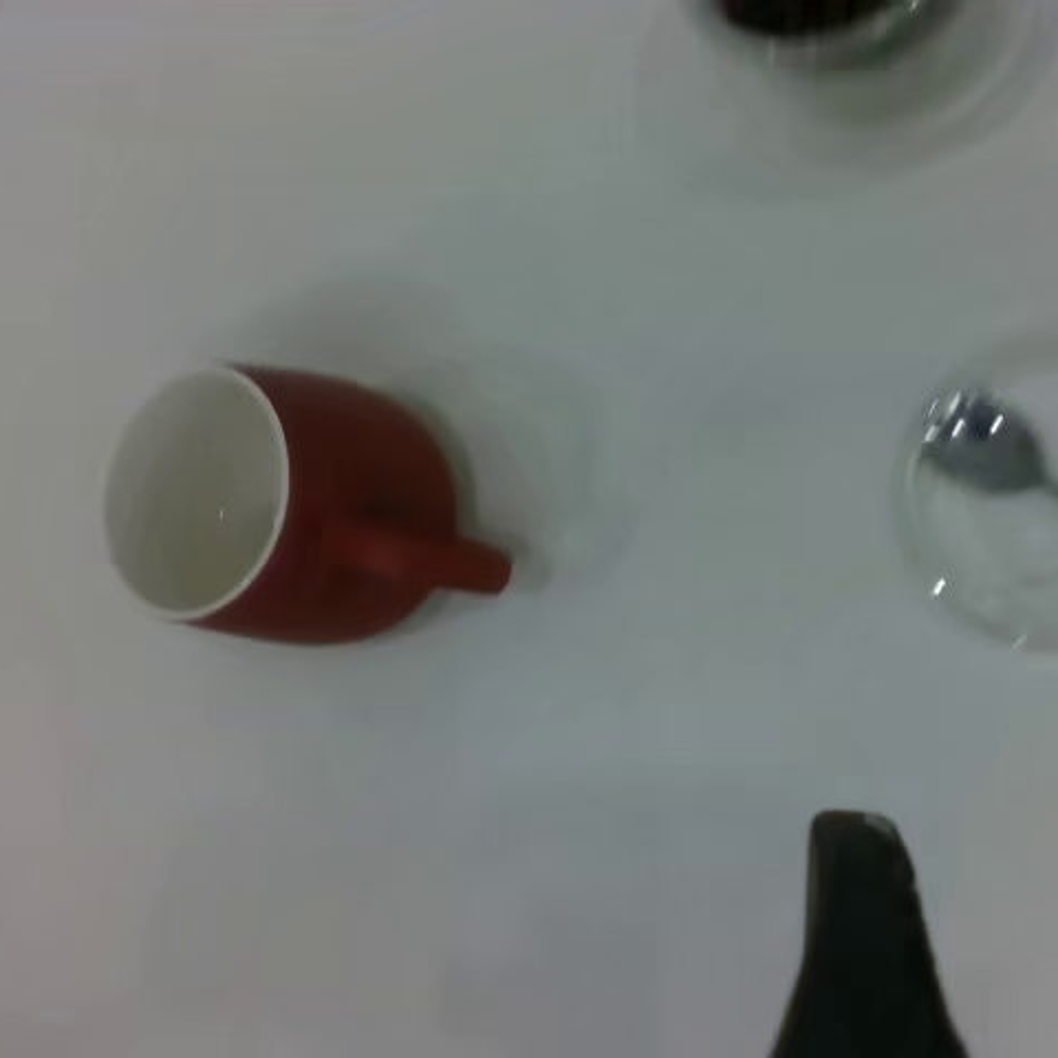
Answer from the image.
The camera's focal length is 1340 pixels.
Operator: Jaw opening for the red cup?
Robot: 11.0cm
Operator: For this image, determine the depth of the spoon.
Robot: 38.6cm
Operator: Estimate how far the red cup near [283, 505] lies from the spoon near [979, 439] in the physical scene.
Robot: 20.3cm
